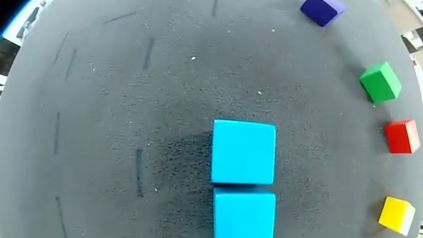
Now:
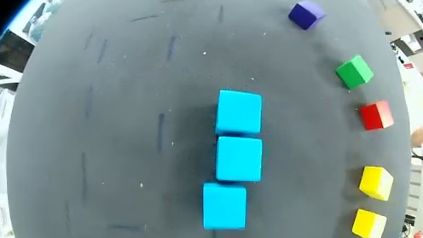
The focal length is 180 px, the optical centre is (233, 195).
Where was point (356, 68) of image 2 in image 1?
[385, 80]
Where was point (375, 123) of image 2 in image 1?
[403, 147]
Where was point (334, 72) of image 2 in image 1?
[358, 81]
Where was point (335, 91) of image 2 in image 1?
[359, 106]
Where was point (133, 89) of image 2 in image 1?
[103, 113]
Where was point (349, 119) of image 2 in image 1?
[373, 140]
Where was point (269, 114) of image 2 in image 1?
[282, 143]
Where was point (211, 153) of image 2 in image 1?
[206, 201]
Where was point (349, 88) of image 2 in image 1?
[374, 102]
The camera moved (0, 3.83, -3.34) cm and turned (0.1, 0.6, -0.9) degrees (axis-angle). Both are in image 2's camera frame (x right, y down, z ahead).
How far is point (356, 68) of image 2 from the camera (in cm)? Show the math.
In image 1: (385, 80)
Lens distortion: too large to triangulate
Estimated depth ≈ 12.2 cm
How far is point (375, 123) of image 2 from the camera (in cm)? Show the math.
In image 1: (403, 147)
Lens distortion: too large to triangulate
Estimated depth ≈ 14.7 cm
